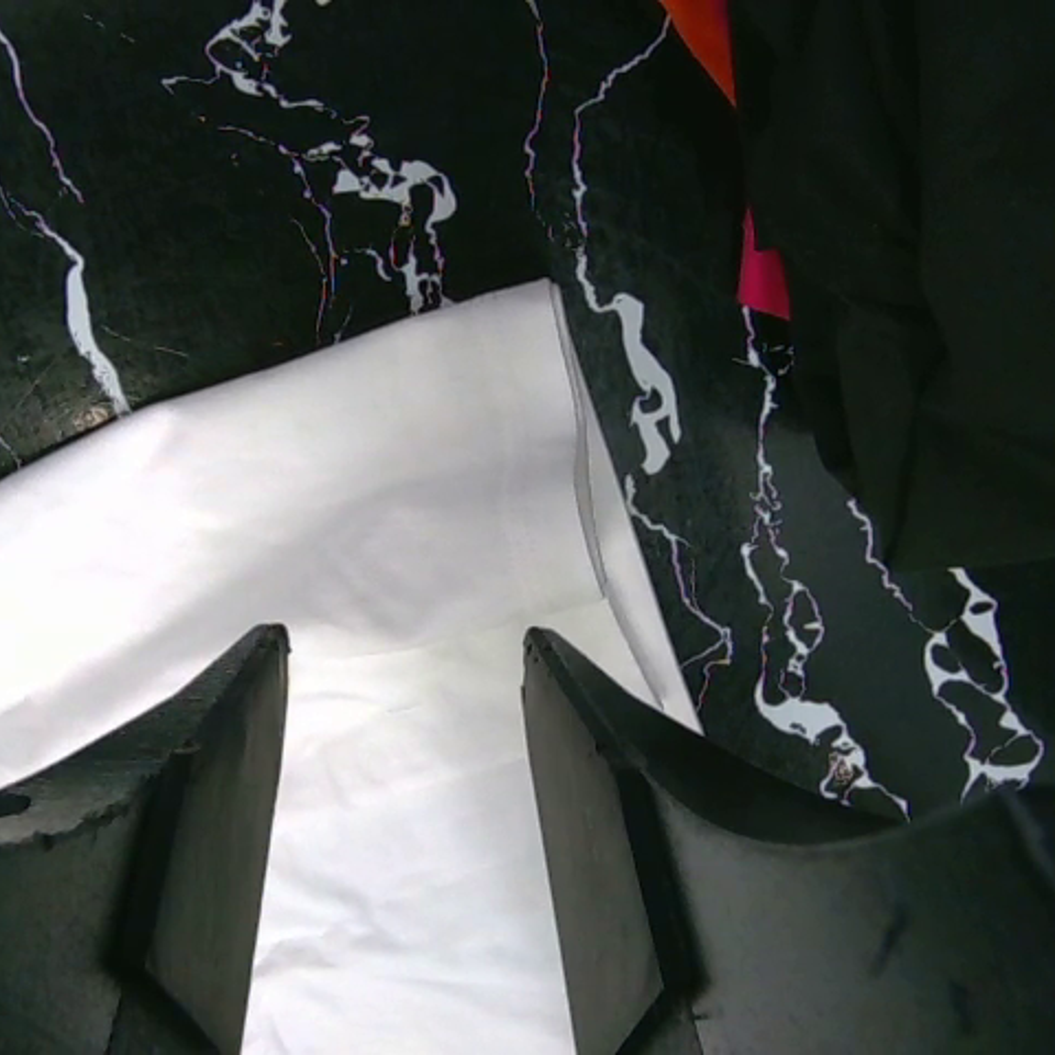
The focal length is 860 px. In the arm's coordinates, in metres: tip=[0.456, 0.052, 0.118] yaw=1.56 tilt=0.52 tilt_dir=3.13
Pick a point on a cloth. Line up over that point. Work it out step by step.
Cloth: at (398, 495)
Where the gripper would land: (404, 482)
Error right in the picture ≈ -0.001 m
Error up in the picture ≈ -0.004 m
Picture right, in the arm's axes = (cos(yaw), sin(yaw)) = (cos(1.56), sin(1.56)) = (0.011, 1.000)
Picture up, in the arm's axes = (-sin(yaw), cos(yaw)) = (-1.000, 0.011)
Move = error right * picture right + error up * picture up = -0.001 * (0.011, 1.000) + (-0.004) * (-1.000, 0.011) = (0.004, -0.001) m
Goal = tip + move = (0.456, 0.052) + (0.004, -0.001) = (0.460, 0.051) m
Length of the move = sqrt(0.004^2 + (-0.001)^2) = 0.004 m
Lined up already (within 0.02 m)? 0.004 < 0.02, so yes
